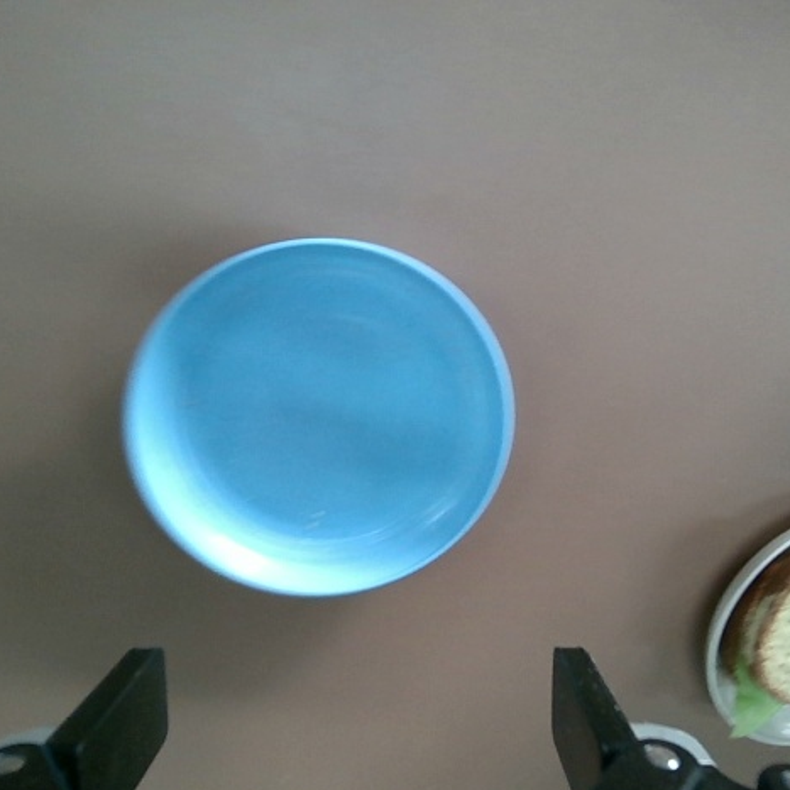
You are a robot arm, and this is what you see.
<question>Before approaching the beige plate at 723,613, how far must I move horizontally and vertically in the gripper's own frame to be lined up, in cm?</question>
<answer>right: 22.6 and down: 9.7</answer>
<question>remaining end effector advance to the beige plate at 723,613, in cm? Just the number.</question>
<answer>27.0</answer>
